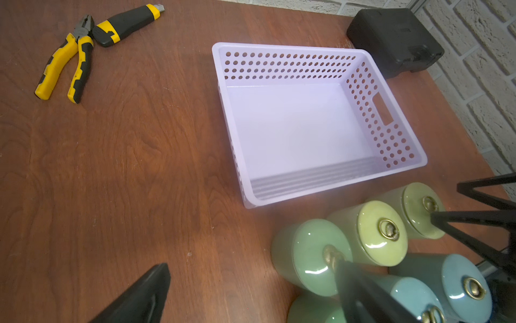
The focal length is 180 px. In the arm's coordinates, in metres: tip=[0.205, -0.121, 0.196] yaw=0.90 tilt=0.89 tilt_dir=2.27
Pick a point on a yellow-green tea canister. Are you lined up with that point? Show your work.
Yellow-green tea canister: at (416, 213)
Spot straight below the gripper: (224, 254)
Error right in the picture ≈ 0.277 m
Error up in the picture ≈ 0.054 m
Picture right, in the arm's axes = (cos(yaw), sin(yaw)) = (cos(0.90), sin(0.90)) = (0.622, 0.783)
Picture up, in the arm's axes = (-sin(yaw), cos(yaw)) = (-0.783, 0.622)
Move = error right · picture right + error up · picture up = 0.277 · (0.622, 0.783) + 0.054 · (-0.783, 0.622) = (0.130, 0.250) m
Goal = tip + move = (0.205, -0.121) + (0.130, 0.250) = (0.335, 0.129) m
Length of the move = √(0.130² + 0.250²) = 0.282 m
Lined up (within 0.02 m)? 0.282 ≥ 0.02, so no
